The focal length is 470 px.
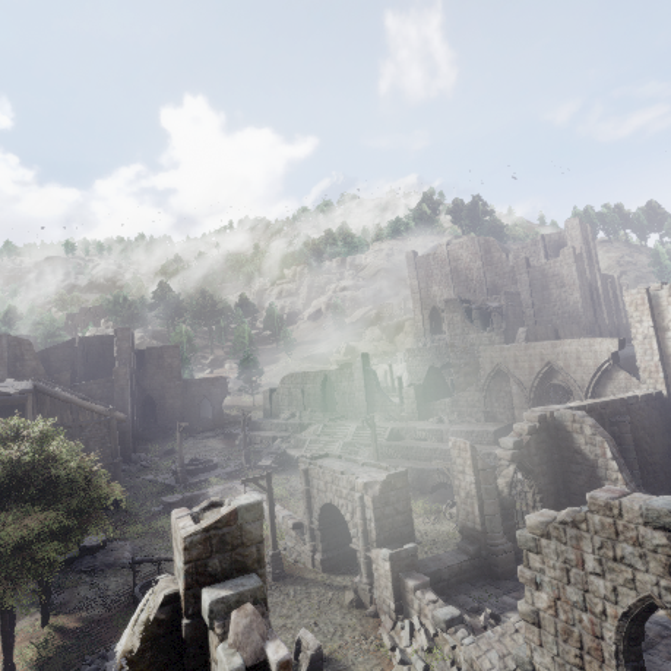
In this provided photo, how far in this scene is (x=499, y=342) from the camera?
160 feet

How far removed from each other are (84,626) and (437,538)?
17416mm

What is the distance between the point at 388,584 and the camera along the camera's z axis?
18.9 m

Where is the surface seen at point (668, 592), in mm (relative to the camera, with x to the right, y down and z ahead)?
(6676, 5142, 10592)

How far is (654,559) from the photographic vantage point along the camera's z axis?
10755 millimetres

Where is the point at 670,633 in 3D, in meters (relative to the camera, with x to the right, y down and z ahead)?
(10.48, 9.33, 16.69)

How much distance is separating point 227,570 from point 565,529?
889 centimetres

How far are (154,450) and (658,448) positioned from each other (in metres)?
42.6

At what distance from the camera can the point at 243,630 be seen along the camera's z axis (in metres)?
6.38

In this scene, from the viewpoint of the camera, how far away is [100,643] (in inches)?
707

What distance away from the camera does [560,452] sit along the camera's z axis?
24.0 m

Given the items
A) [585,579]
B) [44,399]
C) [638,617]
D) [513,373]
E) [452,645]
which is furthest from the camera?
[513,373]

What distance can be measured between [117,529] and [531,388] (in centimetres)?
2971

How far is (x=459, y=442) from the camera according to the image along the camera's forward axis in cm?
2172

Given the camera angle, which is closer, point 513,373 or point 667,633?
point 667,633

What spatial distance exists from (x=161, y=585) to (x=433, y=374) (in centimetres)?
4062

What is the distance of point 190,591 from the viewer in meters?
7.14

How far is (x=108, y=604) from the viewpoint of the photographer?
2106 cm

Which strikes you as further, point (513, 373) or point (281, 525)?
point (513, 373)

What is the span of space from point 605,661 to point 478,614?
6.71 metres

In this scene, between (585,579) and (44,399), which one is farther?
(44,399)

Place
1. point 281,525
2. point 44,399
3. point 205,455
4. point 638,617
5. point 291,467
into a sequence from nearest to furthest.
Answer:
point 638,617
point 281,525
point 44,399
point 291,467
point 205,455

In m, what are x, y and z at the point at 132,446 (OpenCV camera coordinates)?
(-20.70, 11.17, 47.05)
